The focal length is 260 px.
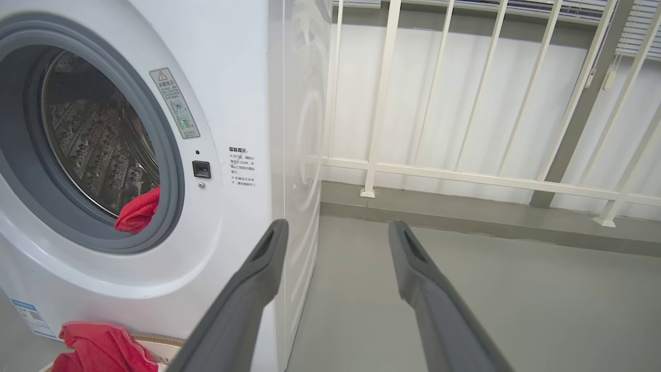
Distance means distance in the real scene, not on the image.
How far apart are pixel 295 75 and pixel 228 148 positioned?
0.446 feet

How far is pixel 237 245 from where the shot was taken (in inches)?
13.77

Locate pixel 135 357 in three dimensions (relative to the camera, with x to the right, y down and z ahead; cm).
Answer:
(-35.0, 27.5, 44.3)

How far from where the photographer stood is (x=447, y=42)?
1070 millimetres

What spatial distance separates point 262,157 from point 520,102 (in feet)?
4.360

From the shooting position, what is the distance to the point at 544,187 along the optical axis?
118.7cm

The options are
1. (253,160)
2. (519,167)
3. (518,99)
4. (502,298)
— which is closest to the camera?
(253,160)

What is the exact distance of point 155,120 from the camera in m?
0.306

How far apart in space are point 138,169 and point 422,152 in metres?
1.169

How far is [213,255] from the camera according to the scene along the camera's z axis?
36.3 cm

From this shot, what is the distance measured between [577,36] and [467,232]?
944 millimetres

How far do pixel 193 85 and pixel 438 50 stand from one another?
1.171 meters

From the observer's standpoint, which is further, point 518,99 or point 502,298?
point 518,99

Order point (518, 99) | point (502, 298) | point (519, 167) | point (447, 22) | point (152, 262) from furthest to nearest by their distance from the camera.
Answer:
point (519, 167) > point (518, 99) > point (447, 22) > point (502, 298) > point (152, 262)

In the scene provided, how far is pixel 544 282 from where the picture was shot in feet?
2.897

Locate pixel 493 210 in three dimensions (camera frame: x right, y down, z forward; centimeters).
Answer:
(82.5, 2.4, 124.7)

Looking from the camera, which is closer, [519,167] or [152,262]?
[152,262]

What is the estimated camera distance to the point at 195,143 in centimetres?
31.5

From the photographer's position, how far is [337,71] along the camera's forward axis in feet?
3.708

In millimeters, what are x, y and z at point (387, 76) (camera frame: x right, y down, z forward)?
(240, -532, 1037)

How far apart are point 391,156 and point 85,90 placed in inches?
45.27

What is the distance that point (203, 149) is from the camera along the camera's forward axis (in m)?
0.317

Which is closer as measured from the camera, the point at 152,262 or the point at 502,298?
the point at 152,262
